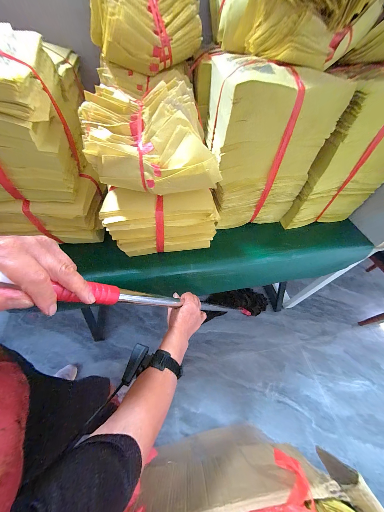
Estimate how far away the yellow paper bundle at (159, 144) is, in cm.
34.8
